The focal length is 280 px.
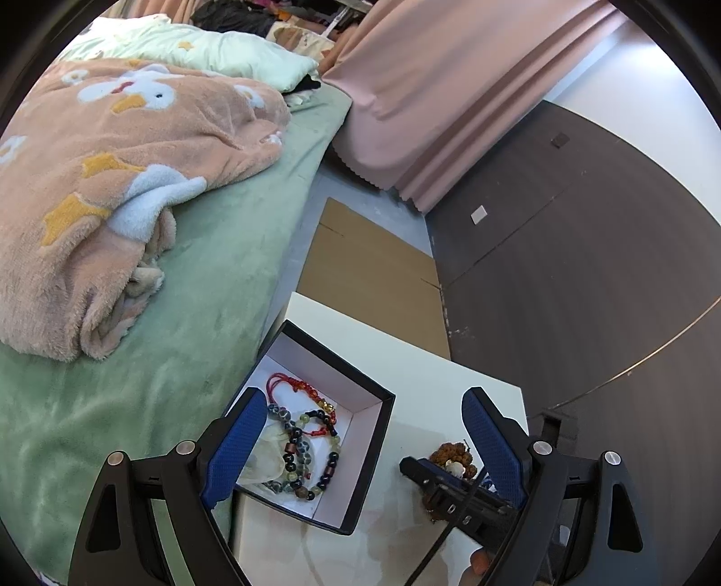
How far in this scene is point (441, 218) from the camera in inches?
62.11

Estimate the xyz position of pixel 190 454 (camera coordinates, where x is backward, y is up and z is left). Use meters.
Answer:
(-0.064, -0.042, 0.052)

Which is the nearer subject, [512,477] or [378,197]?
[512,477]

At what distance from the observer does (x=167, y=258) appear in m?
0.215

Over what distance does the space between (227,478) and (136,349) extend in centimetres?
16.7

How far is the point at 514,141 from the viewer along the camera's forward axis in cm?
117.0

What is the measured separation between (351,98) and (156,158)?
122.0 centimetres

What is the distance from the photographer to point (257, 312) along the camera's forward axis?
0.252m

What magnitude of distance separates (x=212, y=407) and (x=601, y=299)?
95.5cm

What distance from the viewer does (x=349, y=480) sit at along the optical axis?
17.6cm

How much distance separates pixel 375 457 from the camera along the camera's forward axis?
0.176m

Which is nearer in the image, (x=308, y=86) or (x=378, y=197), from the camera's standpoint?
(x=308, y=86)

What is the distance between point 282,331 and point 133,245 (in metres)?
0.150

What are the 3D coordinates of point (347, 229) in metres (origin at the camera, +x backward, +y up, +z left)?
(-1.197, 0.373, 0.068)

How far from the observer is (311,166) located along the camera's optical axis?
47.4 cm

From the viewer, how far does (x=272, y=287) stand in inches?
11.07

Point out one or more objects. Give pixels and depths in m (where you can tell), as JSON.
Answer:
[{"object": "black box", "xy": [370, 439], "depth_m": 0.192}, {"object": "red cord bracelet", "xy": [295, 386]}]

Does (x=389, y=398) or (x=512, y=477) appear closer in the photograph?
(x=512, y=477)
